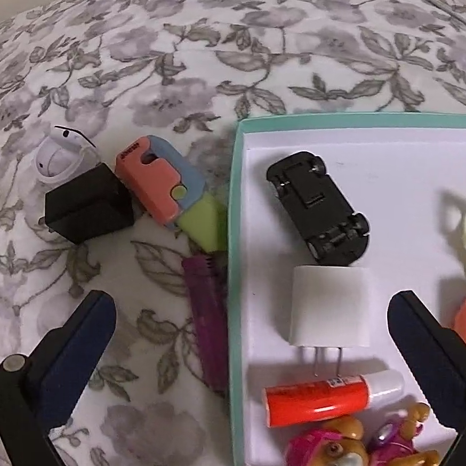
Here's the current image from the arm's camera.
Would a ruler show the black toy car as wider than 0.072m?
no
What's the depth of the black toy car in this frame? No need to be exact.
about 0.17m
